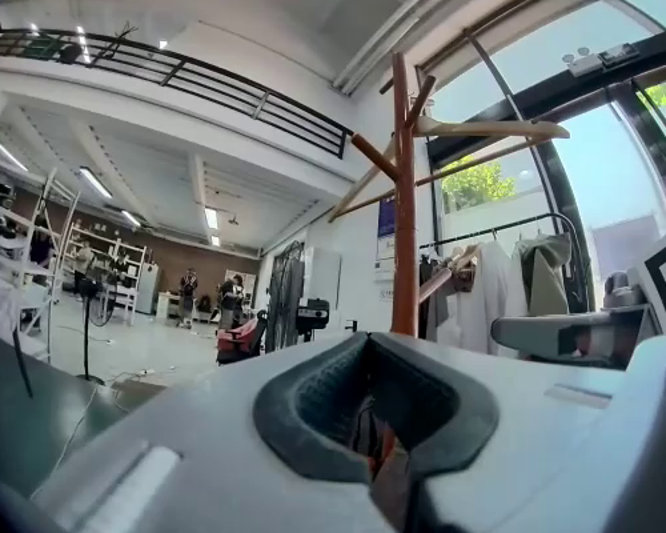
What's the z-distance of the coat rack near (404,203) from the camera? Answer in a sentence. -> The camera is 24cm from the coat rack near (404,203).
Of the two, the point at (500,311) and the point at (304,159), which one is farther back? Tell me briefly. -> Looks like the point at (304,159).
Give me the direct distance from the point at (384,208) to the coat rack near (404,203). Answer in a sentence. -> My estimate is 161cm.
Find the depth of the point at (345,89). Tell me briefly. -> Somewhere near 282cm.
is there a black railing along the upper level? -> yes
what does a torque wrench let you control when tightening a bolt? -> how much torque is applied
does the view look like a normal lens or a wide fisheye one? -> wide fisheye, lines look curved
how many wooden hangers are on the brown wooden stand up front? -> one
